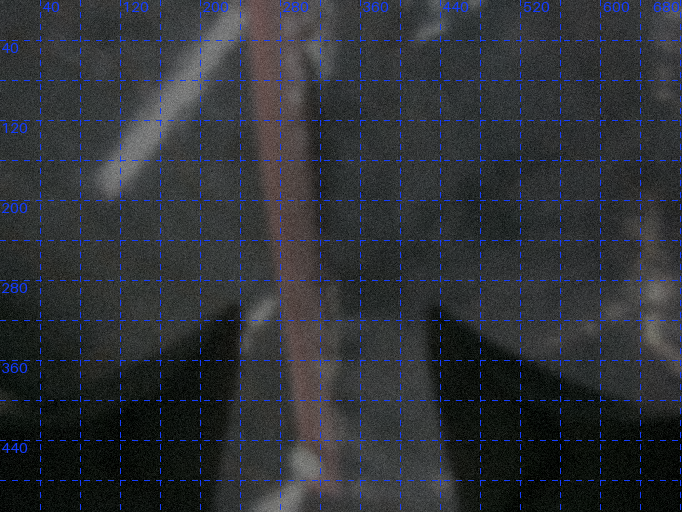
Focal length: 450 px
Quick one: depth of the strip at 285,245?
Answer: roughly 174 mm
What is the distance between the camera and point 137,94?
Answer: roughly 162 mm
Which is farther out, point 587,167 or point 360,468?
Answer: point 360,468
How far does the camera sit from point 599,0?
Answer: roughly 142 mm
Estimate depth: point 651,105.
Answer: roughly 150 mm
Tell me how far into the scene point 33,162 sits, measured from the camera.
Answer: roughly 172 mm
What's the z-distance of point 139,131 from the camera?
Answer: roughly 166 mm
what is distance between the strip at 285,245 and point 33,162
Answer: roughly 103 mm
